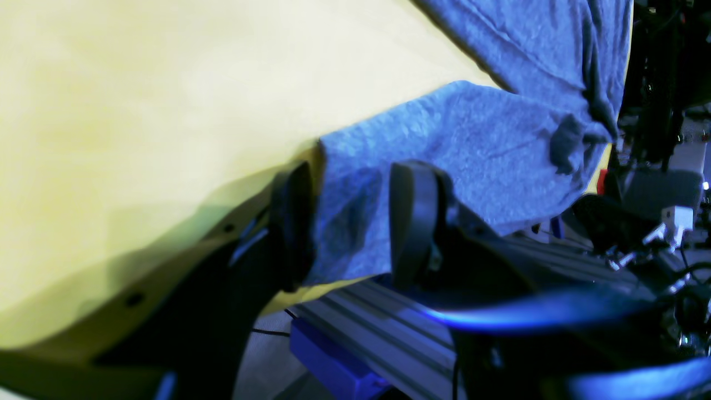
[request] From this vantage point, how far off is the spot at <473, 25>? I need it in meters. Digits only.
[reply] 0.185
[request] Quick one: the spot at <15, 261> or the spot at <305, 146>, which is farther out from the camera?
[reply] spot at <305, 146>
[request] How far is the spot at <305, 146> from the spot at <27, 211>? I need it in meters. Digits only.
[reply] 0.082
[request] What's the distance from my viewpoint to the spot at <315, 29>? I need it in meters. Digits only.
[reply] 0.115
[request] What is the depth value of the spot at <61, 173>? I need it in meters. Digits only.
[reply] 0.075
